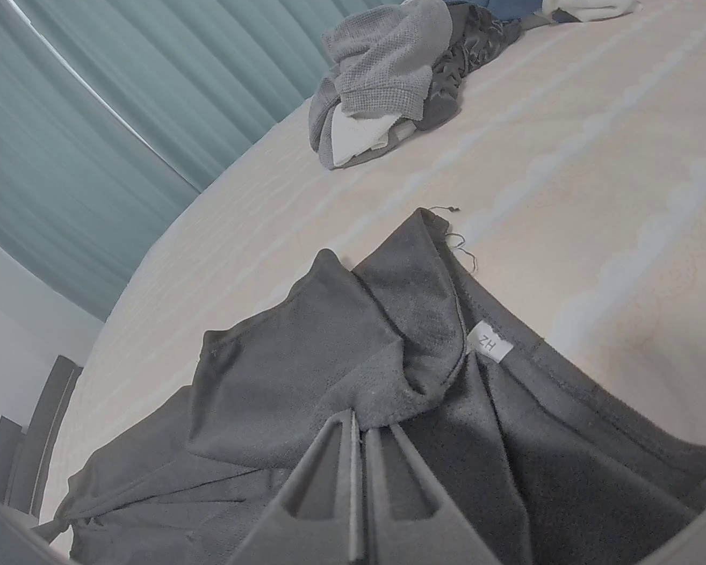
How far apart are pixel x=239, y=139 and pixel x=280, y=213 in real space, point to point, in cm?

125.3 centimeters

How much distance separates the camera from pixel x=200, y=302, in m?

0.341 meters

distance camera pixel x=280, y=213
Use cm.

34.2 centimeters

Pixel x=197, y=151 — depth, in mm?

1277 millimeters

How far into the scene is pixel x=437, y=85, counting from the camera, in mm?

221 millimeters

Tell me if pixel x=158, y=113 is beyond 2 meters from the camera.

nope

